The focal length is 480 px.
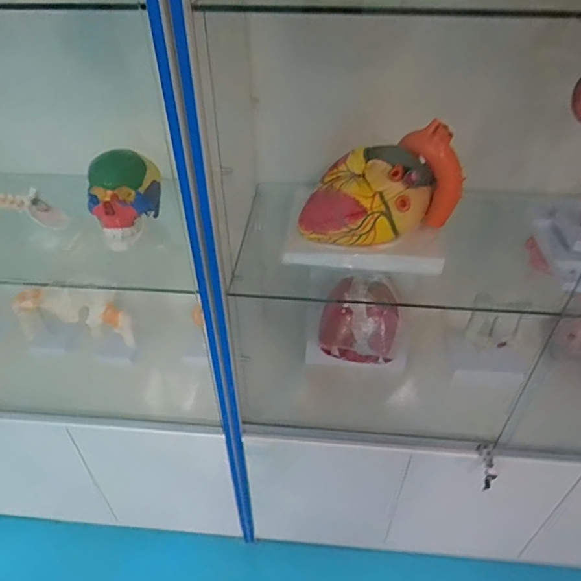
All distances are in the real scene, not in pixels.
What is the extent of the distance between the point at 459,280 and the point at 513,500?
55.5cm

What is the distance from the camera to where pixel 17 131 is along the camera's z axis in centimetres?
128.0

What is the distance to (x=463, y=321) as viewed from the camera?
3.674 ft

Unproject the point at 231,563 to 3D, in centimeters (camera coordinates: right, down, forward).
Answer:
(-17.4, 80.1, 142.1)

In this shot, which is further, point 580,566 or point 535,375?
point 580,566

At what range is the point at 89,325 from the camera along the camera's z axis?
1196 millimetres

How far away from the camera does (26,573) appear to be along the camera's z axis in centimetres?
146.0

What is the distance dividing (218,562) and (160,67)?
4.480 ft

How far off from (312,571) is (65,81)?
4.873 ft

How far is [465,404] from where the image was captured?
4.123 feet

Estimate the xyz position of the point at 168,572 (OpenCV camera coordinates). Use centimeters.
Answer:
(-36.2, 83.8, 143.9)

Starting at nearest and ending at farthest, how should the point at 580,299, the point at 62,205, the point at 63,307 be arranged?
the point at 580,299 → the point at 63,307 → the point at 62,205

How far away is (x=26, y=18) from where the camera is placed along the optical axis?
3.558 ft

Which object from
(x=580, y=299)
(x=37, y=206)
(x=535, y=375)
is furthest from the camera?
(x=535, y=375)

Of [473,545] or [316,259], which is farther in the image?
[473,545]

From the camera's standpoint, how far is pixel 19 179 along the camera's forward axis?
1.380 meters

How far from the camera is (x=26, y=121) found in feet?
4.141

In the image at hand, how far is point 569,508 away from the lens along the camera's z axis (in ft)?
3.767

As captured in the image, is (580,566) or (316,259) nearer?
(316,259)

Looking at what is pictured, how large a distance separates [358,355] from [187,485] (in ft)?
2.078

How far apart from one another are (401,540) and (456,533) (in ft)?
0.517

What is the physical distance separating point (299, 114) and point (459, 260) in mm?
550

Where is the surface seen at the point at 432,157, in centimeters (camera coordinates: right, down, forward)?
(22.5, -21.0, 76.7)
